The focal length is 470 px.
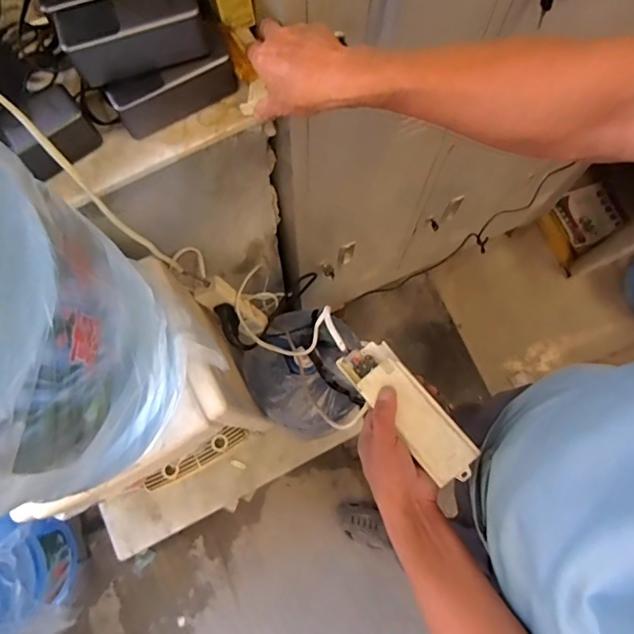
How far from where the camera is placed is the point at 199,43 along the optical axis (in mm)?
469

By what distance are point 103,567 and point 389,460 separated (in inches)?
46.16

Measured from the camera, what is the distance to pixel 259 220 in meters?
0.878

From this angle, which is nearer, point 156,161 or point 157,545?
point 156,161

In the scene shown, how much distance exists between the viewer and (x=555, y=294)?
4.898 feet

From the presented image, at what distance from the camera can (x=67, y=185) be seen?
0.489 m

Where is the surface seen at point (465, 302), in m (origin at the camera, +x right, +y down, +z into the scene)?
(0.476, -0.048, 1.491)

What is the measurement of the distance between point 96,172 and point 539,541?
533 millimetres

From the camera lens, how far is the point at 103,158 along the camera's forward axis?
1.647 feet

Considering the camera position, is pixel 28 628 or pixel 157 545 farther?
pixel 157 545

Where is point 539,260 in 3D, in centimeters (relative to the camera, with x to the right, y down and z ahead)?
(72.8, -18.5, 152.7)

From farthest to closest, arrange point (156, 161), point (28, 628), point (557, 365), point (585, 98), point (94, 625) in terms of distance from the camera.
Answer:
1. point (557, 365)
2. point (94, 625)
3. point (28, 628)
4. point (156, 161)
5. point (585, 98)

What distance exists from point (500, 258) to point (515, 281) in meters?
0.087

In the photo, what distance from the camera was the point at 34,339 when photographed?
0.861 ft

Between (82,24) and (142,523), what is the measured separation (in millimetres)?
1225

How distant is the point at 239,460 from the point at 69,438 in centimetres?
101.3

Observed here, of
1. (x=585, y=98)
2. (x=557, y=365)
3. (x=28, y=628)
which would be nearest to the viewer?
(x=585, y=98)

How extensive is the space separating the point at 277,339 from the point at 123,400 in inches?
22.88

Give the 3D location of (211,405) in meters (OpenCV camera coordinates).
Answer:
(-0.131, 0.110, 0.577)

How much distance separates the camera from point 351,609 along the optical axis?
127.3 cm

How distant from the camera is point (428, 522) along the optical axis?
443 millimetres

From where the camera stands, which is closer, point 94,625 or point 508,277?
point 94,625

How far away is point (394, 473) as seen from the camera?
46.2 cm
